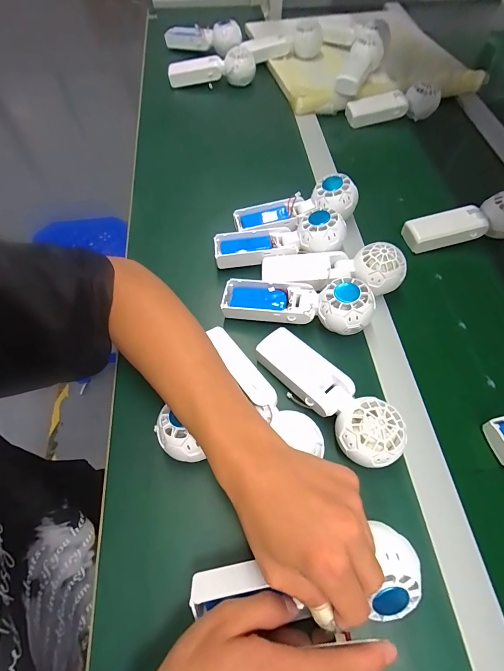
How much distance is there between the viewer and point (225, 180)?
0.705 metres

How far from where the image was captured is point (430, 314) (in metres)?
0.434

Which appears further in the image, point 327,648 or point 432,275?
point 432,275

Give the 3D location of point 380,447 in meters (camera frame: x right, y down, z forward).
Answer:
(0.114, 0.100, 0.304)

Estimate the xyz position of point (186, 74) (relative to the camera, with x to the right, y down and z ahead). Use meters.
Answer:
(-0.133, -0.531, 0.697)

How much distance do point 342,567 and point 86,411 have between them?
1093 mm

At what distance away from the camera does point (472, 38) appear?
1193mm

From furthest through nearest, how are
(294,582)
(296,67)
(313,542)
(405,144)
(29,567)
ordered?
(296,67)
(405,144)
(29,567)
(294,582)
(313,542)

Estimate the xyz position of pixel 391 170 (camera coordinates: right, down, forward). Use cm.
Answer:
(29.0, -34.3, 71.4)

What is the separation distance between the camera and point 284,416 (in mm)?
322

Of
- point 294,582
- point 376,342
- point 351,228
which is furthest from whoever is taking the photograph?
point 351,228

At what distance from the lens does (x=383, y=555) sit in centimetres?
25.1

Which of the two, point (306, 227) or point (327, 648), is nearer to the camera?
point (327, 648)

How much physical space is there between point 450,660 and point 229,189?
0.748m

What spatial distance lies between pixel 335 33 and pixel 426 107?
27.3 centimetres

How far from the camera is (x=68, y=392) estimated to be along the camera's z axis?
43.10 inches

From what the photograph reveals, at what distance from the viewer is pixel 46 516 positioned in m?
0.283

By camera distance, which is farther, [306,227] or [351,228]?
[351,228]

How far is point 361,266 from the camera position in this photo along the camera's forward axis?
1.373 ft

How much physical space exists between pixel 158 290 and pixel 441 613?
1.245 feet

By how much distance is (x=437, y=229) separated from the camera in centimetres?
48.3

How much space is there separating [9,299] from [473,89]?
3.053 feet

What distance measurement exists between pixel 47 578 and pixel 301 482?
246mm
